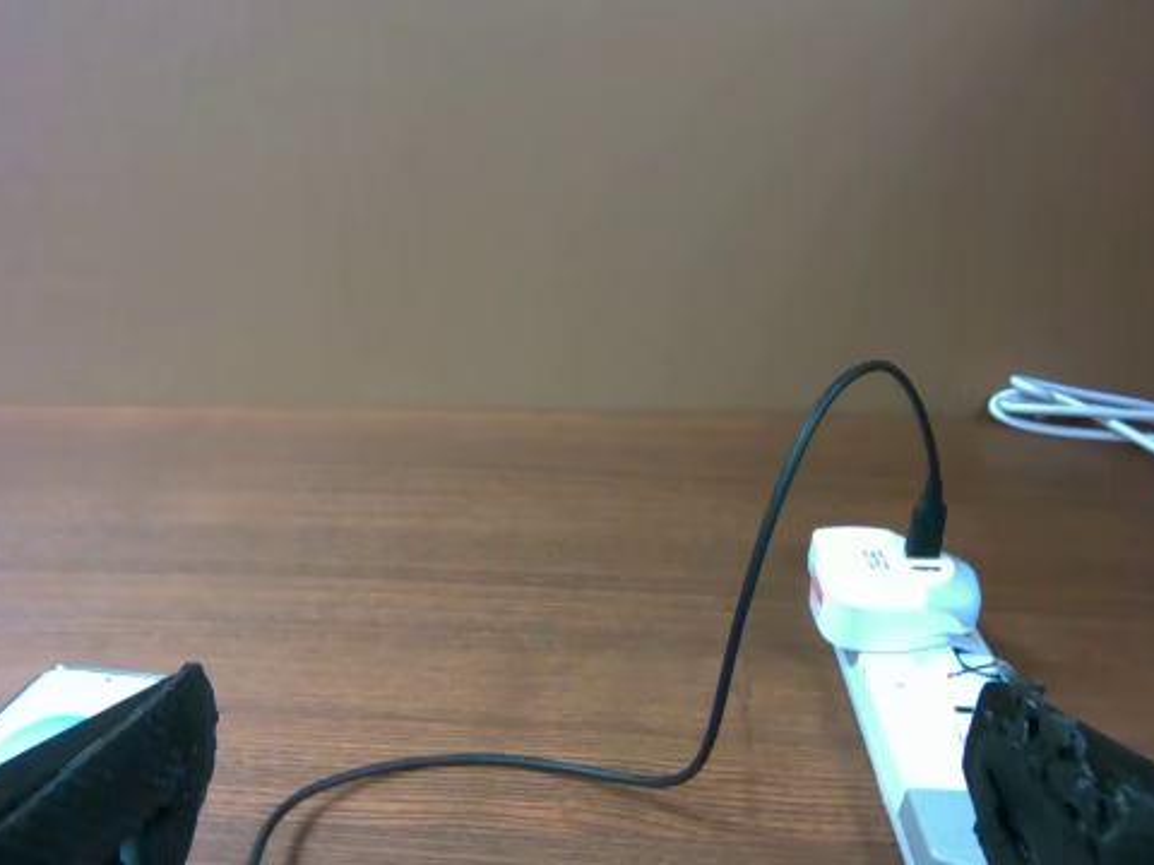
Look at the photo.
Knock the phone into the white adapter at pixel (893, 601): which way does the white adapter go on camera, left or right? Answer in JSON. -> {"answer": "right"}
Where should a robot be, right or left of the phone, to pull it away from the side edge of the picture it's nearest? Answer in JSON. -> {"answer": "right"}
